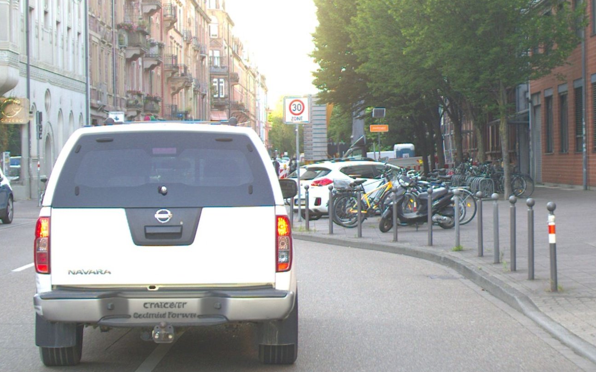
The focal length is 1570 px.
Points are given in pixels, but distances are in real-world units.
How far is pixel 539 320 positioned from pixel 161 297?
598 cm

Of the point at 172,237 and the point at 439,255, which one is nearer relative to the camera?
the point at 172,237

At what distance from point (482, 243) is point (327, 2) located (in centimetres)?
4564

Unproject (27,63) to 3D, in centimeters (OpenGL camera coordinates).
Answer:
(-913, 412, -5323)

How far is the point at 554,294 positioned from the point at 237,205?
717cm

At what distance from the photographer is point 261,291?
33.7ft

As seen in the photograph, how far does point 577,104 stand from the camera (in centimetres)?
5839

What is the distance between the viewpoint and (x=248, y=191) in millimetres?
11611

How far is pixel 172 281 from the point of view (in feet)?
33.4

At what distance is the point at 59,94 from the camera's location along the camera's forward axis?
63.5 meters

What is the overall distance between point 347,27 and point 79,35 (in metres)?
11.9

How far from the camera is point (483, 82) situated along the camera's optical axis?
46433 mm

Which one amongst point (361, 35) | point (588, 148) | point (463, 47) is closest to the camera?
point (463, 47)

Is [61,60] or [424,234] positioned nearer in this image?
[424,234]

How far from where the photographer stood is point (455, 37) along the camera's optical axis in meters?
46.1

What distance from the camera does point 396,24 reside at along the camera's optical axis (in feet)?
174

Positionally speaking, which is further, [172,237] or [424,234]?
[424,234]

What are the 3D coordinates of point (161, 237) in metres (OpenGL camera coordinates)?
(-0.88, -0.34, -10.24)

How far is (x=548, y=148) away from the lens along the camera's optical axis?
66054 mm

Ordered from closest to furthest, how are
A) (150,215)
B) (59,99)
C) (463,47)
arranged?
(150,215), (463,47), (59,99)

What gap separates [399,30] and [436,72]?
288 cm

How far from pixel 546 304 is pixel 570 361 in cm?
396

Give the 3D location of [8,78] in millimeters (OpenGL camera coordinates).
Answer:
(-9599, 3553, -52187)
